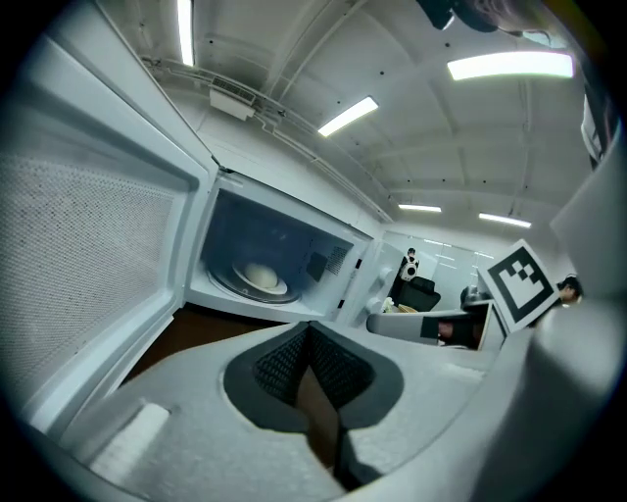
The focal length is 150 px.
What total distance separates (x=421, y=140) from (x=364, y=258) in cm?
381.9

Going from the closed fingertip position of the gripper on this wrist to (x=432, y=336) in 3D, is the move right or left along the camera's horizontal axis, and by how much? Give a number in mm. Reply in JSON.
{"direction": "right", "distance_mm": 100}

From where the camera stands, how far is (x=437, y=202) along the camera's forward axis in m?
3.81

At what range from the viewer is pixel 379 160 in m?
3.54

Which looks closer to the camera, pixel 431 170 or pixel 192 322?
pixel 192 322

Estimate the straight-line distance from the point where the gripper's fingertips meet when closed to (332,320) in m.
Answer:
0.26

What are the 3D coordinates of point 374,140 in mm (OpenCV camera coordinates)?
(1496, -2628, 2940)

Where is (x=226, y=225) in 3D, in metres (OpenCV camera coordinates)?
(-0.271, -0.075, 0.428)

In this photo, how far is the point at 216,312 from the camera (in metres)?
0.25

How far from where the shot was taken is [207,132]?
232.7cm

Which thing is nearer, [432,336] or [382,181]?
[432,336]

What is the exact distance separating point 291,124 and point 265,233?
145.13 inches

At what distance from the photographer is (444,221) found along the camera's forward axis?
12.379 ft

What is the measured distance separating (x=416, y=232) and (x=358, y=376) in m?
5.58

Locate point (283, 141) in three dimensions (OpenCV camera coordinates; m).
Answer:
(-0.664, -2.489, 2.935)

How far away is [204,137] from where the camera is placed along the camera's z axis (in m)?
2.33

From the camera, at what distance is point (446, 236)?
11.865ft

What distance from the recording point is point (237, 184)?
20.8 centimetres

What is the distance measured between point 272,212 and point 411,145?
13.230 feet

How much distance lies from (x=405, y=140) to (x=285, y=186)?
118.66 inches

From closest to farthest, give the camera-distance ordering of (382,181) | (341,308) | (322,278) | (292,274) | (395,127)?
1. (341,308)
2. (322,278)
3. (292,274)
4. (395,127)
5. (382,181)

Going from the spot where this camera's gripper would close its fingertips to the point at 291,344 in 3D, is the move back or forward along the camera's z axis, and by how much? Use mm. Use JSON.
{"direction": "back", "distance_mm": 28}

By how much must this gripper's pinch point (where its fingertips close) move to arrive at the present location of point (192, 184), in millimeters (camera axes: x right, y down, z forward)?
(-152, -131, 30)

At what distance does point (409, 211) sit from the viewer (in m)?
4.76

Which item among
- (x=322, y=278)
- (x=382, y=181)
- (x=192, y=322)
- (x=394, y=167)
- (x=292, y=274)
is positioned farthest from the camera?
(x=382, y=181)

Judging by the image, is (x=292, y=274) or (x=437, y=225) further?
(x=437, y=225)

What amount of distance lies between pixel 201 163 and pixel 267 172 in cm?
363.0
